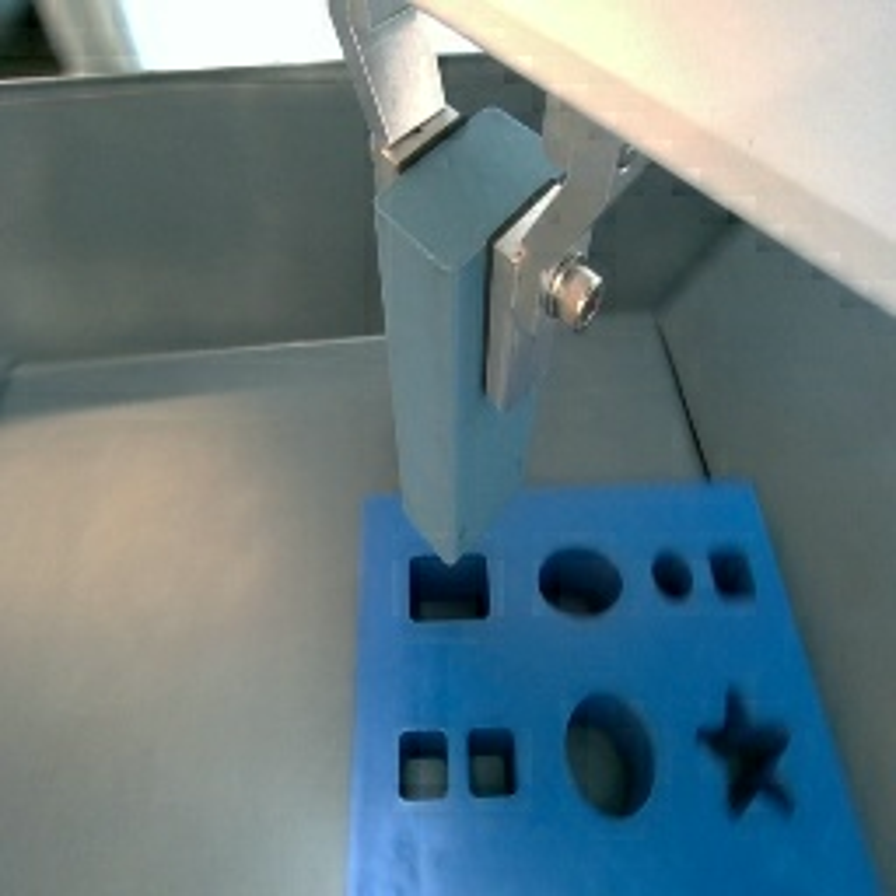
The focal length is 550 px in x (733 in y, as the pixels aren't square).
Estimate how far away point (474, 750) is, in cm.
28.4
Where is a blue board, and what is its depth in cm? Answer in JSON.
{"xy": [614, 694], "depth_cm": 27.0}
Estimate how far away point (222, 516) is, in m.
0.369
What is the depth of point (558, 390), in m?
0.415
